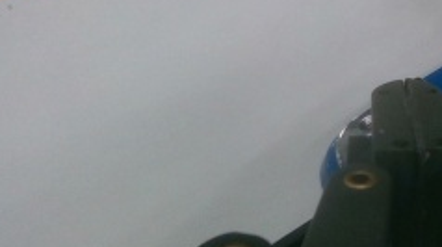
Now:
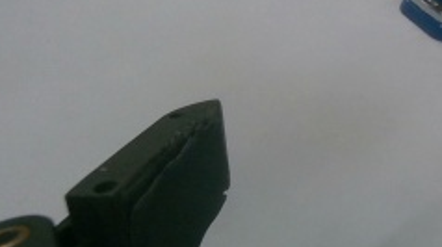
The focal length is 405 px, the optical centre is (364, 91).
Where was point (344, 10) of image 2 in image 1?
[199, 207]
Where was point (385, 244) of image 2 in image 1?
out of view
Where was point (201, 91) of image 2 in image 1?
out of view
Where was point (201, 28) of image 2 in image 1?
out of view
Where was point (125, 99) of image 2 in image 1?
out of view
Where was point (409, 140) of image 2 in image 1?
out of view
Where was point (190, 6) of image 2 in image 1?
out of view
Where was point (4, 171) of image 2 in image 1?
out of view
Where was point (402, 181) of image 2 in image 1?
out of view
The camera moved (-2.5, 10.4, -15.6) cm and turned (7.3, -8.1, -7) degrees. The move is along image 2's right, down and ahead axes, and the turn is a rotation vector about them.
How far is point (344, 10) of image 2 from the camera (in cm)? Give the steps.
Same point in image 1: (199, 207)
Lens distortion: small
Without the rotation = (199, 207) rotated by (-7.3, 8.1, 7) degrees = (241, 240)
Shift in y = 240 - 10 = 230 px
Pixels from centre = 240 - 91 = 149 px
Depth = (focal length * move down - pixels from centre * move ahead) / shift = (405 * 10.4 - 149 * (-15.6)) / 230 = (4212 - (-2324.4)) / 230 = 6536.4 / 230 = 28.4 cm
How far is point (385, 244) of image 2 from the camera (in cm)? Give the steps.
Same point in image 1: out of view, so can't triangulate
Depth: about 15.8 cm
